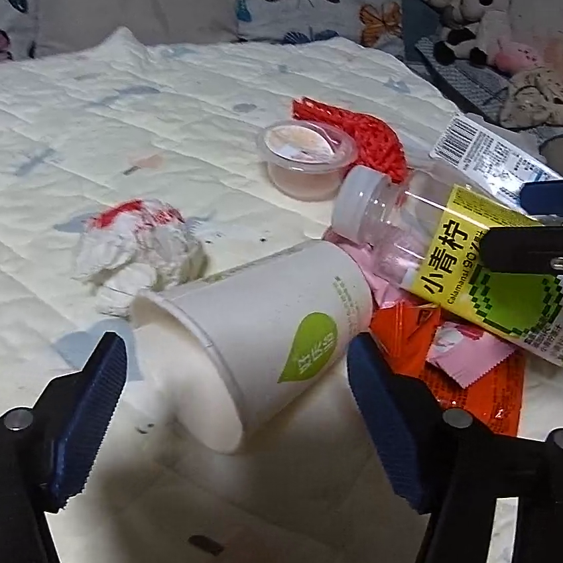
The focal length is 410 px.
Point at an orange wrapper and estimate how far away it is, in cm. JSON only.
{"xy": [406, 327], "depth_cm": 15.7}
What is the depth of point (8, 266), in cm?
22.1
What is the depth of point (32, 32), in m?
0.967
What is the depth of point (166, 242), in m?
0.193
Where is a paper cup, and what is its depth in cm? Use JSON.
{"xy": [233, 345], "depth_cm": 12.1}
